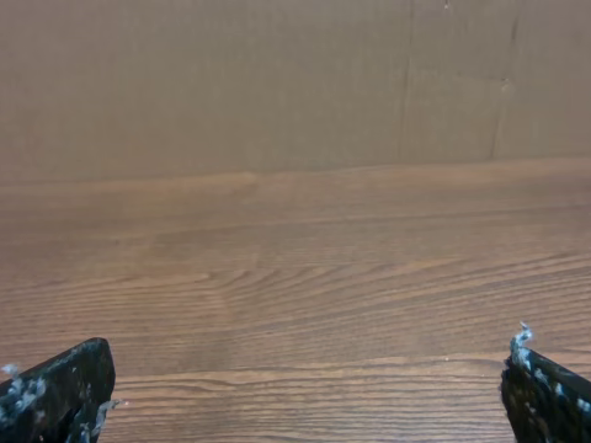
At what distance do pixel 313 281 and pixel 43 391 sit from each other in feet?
1.04

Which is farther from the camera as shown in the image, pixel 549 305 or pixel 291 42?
pixel 291 42

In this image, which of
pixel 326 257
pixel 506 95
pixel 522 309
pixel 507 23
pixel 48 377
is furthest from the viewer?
pixel 506 95

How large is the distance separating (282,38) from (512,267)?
0.40 metres

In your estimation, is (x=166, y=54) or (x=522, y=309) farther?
(x=166, y=54)

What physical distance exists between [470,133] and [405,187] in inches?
6.04

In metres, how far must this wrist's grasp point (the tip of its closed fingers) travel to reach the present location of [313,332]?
0.24

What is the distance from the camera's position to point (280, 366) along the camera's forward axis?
30.0 cm

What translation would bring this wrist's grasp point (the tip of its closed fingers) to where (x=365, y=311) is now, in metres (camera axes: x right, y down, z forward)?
(0.057, 0.044, 0.247)

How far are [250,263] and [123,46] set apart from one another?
0.35 meters

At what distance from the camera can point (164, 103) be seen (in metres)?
0.57

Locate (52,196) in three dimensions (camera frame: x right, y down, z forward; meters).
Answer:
(-0.348, -0.036, 0.586)

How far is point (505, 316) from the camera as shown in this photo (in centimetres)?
32.5

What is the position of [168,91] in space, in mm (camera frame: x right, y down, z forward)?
(-176, -180, 561)

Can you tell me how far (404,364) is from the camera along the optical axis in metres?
0.29

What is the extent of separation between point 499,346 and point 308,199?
0.966 feet

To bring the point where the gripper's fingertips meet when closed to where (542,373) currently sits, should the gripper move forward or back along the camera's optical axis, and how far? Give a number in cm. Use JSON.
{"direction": "back", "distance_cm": 1.7}

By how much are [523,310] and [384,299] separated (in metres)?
0.12

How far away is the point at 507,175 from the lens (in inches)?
21.95

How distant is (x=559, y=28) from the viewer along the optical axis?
522mm

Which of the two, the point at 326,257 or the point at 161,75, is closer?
the point at 326,257

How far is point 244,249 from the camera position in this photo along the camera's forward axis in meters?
0.44

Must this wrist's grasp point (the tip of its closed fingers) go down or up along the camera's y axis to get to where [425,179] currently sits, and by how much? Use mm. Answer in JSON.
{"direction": "up", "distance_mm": 94}

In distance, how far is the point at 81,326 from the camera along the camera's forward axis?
1.151ft

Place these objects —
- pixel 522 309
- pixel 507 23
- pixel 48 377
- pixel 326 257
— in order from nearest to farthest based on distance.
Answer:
pixel 48 377, pixel 522 309, pixel 326 257, pixel 507 23

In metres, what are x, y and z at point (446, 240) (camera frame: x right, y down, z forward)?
(0.164, 0.021, 0.427)

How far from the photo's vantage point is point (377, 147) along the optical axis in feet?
1.98
